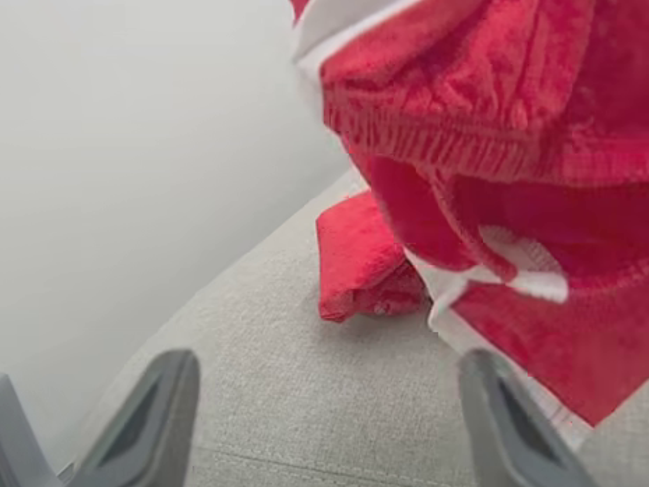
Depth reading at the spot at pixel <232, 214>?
109.4 cm
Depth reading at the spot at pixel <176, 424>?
9.1 cm
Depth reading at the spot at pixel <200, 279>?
101.8 cm
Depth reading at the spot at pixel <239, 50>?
109.0 cm
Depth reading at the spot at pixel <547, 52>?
18.7 cm
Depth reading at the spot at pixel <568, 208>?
21.9 cm
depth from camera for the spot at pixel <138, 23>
87.1 cm
